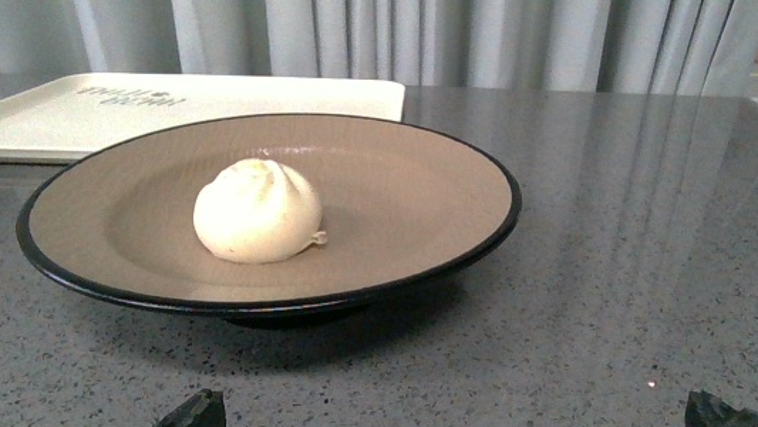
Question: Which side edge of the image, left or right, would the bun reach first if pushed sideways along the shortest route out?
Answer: left

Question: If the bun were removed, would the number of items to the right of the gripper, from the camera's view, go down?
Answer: no

